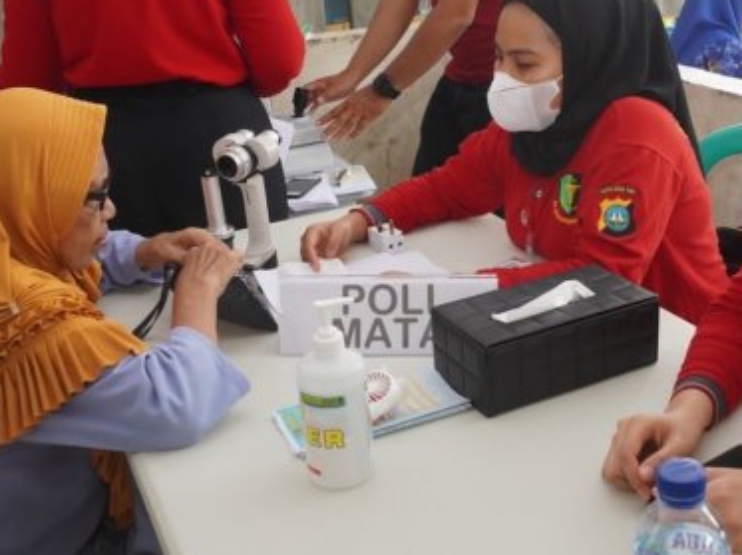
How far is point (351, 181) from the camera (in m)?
2.750
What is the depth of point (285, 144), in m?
2.637
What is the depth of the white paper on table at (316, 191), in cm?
249.5
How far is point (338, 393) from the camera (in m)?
1.067
